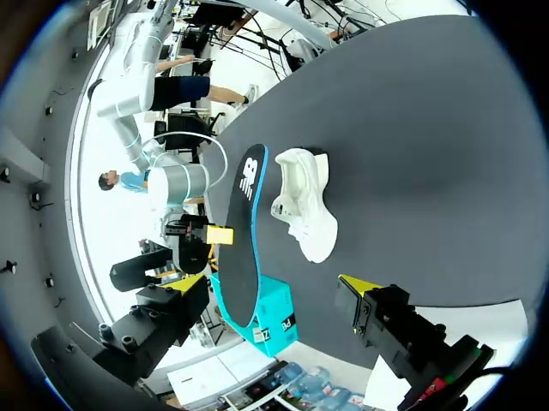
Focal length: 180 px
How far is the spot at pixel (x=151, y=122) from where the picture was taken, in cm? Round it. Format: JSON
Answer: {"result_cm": 250}
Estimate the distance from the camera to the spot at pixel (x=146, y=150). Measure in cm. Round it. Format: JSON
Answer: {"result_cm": 60}
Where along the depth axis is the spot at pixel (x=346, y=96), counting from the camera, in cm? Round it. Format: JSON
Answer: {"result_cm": 34}
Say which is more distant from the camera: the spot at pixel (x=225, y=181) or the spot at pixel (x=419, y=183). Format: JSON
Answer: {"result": "spot at pixel (x=225, y=181)"}
